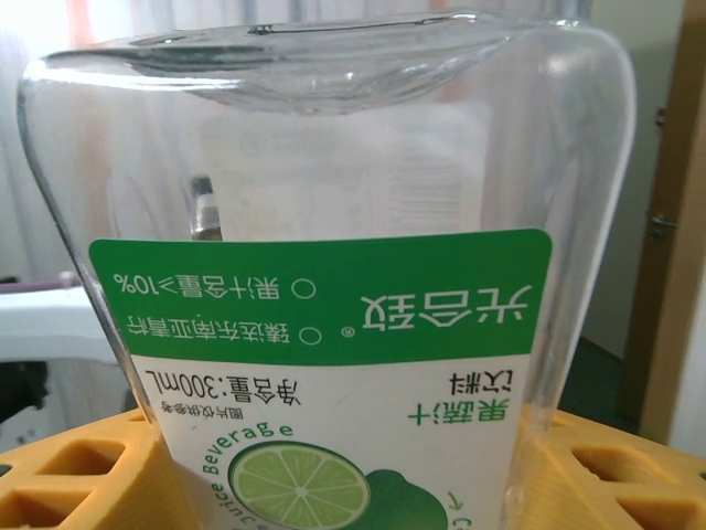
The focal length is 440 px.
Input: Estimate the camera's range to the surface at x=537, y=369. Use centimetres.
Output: 6.4
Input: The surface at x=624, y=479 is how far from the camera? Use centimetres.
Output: 7.2
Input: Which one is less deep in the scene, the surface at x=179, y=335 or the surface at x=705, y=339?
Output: surface at x=179, y=335
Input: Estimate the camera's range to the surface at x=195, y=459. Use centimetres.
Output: 7.1
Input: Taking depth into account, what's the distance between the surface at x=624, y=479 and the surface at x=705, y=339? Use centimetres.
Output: 77.0
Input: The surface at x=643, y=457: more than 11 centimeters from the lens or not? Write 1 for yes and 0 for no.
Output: 0
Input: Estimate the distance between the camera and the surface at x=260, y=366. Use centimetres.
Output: 6.2
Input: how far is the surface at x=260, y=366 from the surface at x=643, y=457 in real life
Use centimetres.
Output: 6.3
